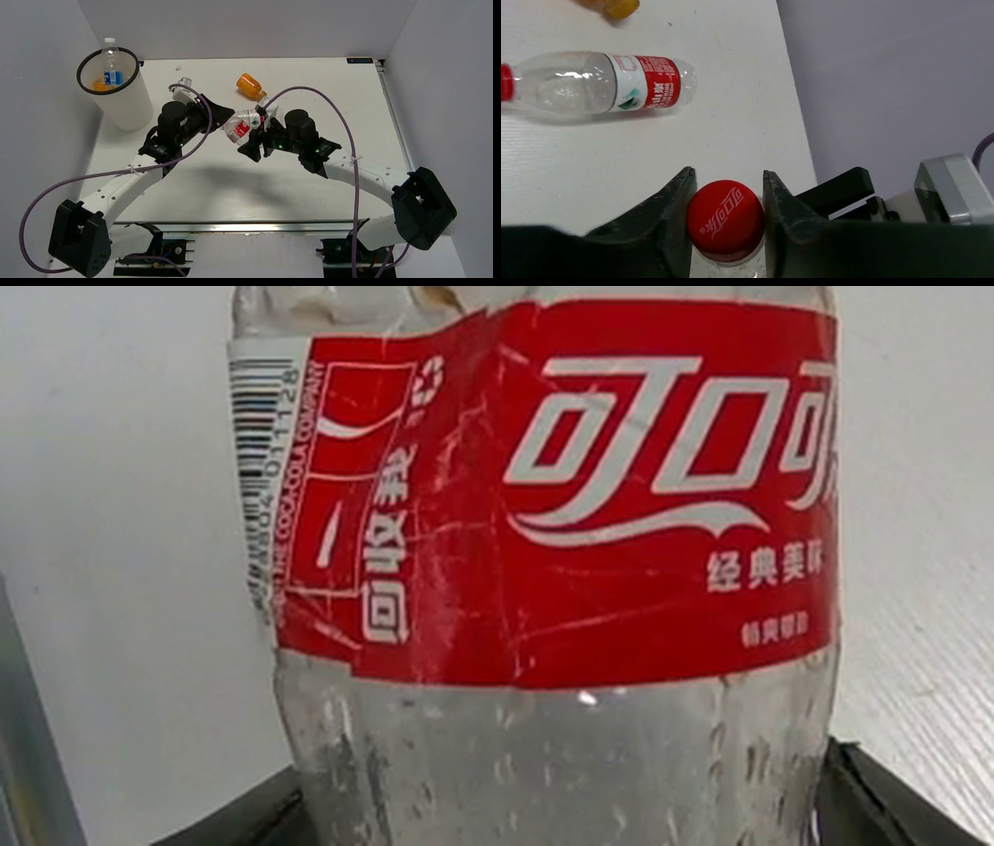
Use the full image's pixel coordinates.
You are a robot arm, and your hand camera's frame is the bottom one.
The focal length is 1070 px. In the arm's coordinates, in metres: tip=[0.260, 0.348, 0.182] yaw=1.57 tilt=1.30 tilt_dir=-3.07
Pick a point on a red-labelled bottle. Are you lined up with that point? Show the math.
Red-labelled bottle: pixel (562, 524)
Where the gripper would land if lowered vertically: (597, 768)
Error right in the picture ≈ 0.012 m (as if seen from straight overhead; perspective puts the point's pixel left of the landing spot)
Error up in the picture ≈ 0.005 m
Picture right, in the arm's axes = (cos(yaw), sin(yaw)) = (cos(1.57), sin(1.57)) = (0.001, 1.000)
Picture up, in the arm's axes = (-sin(yaw), cos(yaw)) = (-1.000, 0.001)
Move = error right * picture right + error up * picture up = 0.012 * (0.001, 1.000) + 0.005 * (-1.000, 0.001) = (-0.005, 0.012) m
Target = tip + move = (0.260, 0.348) + (-0.005, 0.012) = (0.255, 0.360) m
Length of the move = sqrt((-0.005)^2 + 0.012^2) = 0.013 m
Lined up (within 0.02 m)? 0.013 < 0.02, so yes
